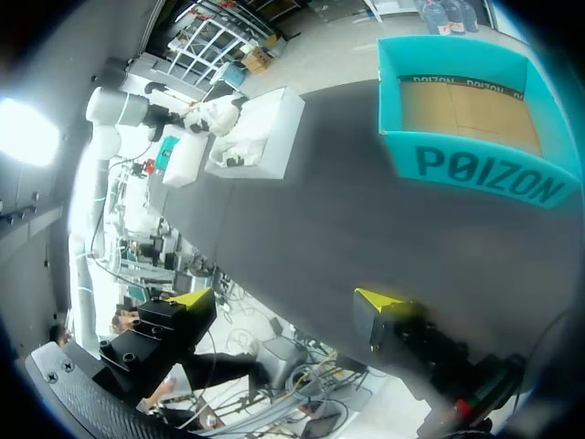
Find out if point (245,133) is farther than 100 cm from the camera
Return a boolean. False
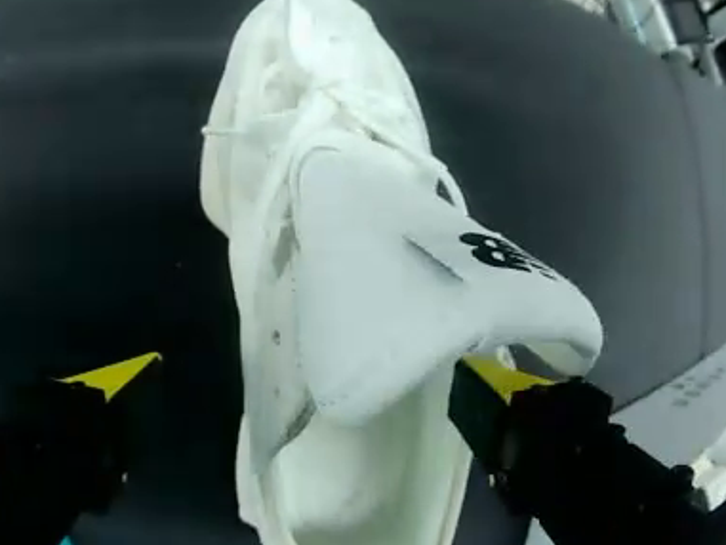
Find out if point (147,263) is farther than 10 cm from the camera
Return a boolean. True
